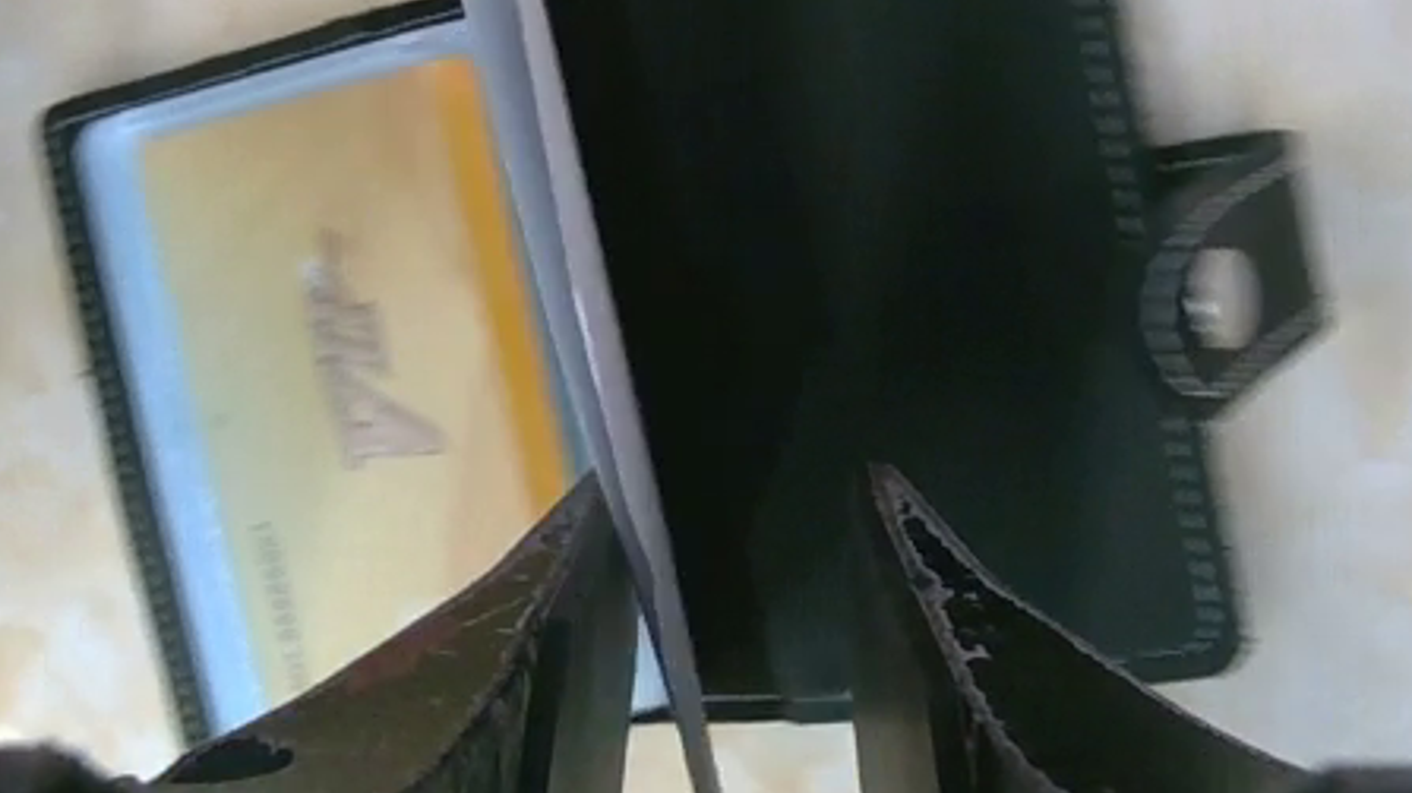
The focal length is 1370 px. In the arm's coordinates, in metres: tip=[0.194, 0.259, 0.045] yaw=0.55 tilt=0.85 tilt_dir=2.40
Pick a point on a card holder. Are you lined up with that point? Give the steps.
Card holder: at (901, 229)
Where the gripper would land if it went straight down: (796, 460)
Offset right in the picture ≈ 0.014 m
Offset up in the picture ≈ 0.028 m
Picture right, in the arm's axes = (cos(yaw), sin(yaw)) = (cos(0.55), sin(0.55)) = (0.853, 0.523)
Picture up, in the arm's axes = (-sin(yaw), cos(yaw)) = (-0.523, 0.853)
Move = offset right × picture right + offset up × picture up = 0.014 × (0.853, 0.523) + 0.028 × (-0.523, 0.853) = (-0.003, 0.031) m
Target = tip + move = (0.194, 0.259) + (-0.003, 0.031) = (0.191, 0.290) m
Distance to move = √((-0.003)² + 0.031²) = 0.031 m
Lined up (within 0.02 m)? 0.031 ≥ 0.02, so no
